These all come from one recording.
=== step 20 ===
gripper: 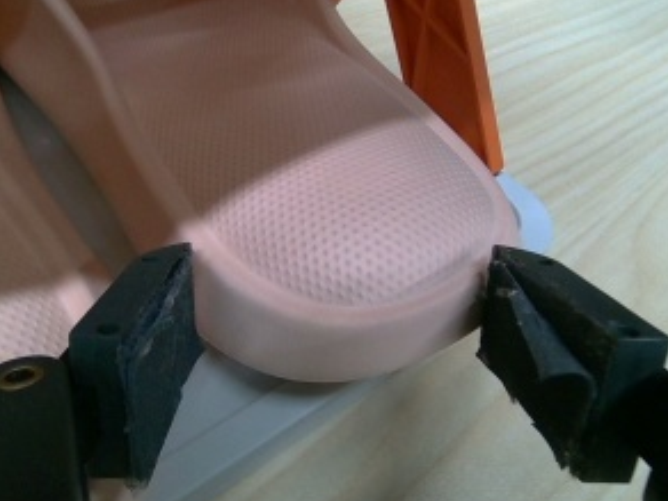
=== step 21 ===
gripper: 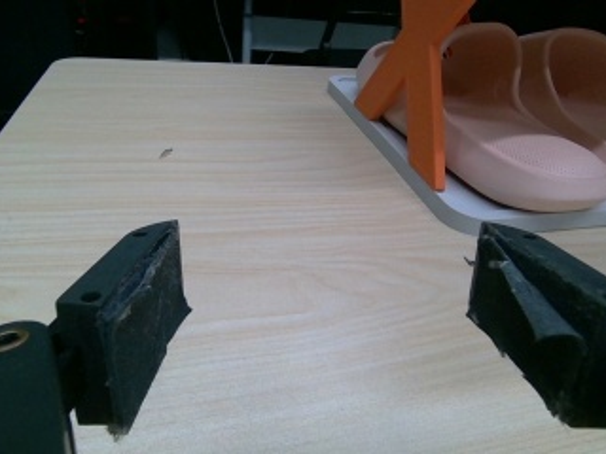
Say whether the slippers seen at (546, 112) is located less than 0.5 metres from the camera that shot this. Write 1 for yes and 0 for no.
1

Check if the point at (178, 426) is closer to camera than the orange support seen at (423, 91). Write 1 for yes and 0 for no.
1

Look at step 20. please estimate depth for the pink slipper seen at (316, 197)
0.096 metres

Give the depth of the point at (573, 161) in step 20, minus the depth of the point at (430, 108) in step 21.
-0.047 metres

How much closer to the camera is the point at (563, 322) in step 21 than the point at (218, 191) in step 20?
0.024 metres

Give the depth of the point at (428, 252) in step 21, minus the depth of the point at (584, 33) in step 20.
-0.066 metres

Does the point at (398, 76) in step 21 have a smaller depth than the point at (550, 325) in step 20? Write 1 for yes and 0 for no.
0

